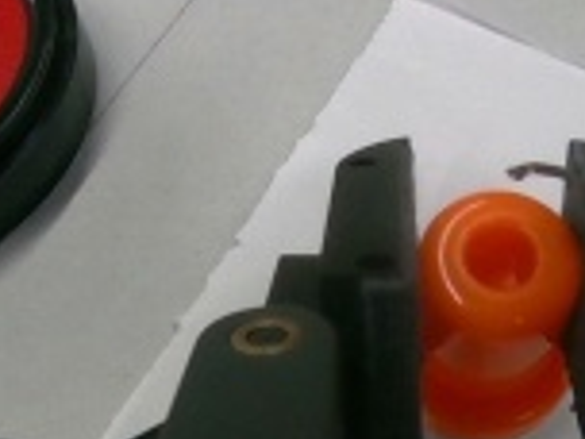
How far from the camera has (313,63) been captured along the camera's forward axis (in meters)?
0.14

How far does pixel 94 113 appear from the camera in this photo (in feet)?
0.47

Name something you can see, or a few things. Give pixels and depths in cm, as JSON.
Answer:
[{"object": "round knob", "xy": [498, 309], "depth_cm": 9.2}]

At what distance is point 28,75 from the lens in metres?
0.13

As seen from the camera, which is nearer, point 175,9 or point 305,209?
point 305,209

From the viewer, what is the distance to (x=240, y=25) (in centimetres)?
14.9

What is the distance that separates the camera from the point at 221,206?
0.431 feet

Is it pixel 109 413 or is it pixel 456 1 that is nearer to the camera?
pixel 109 413

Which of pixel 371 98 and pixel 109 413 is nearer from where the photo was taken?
pixel 109 413

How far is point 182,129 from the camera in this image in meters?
0.14

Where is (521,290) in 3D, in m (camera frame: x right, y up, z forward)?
(0.026, -0.008, 0.093)

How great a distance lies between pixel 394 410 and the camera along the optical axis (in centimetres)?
7.8

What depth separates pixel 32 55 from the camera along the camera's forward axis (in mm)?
133

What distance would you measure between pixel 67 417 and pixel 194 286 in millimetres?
25

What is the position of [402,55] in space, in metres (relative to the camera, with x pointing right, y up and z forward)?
(0.019, 0.027, 0.143)

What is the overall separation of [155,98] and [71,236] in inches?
1.08

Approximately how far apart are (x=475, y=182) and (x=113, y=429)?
0.06 meters

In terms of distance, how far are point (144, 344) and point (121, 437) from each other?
0.53 inches
